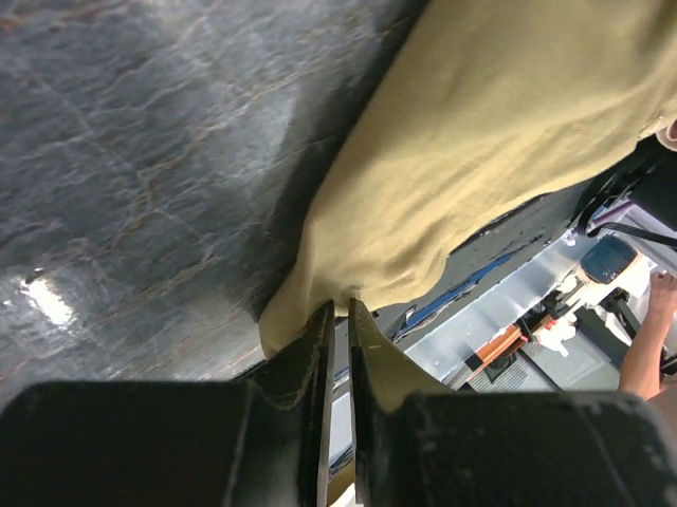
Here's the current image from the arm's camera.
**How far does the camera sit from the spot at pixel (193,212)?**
81 mm

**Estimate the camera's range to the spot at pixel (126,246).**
77 mm

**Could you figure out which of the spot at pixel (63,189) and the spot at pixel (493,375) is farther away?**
The spot at pixel (493,375)

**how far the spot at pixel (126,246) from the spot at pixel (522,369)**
4747 mm

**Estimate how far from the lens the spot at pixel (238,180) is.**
83 mm

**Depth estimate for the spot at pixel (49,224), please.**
64 mm

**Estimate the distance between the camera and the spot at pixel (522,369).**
4272 mm

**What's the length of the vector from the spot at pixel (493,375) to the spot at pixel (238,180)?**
4524 mm

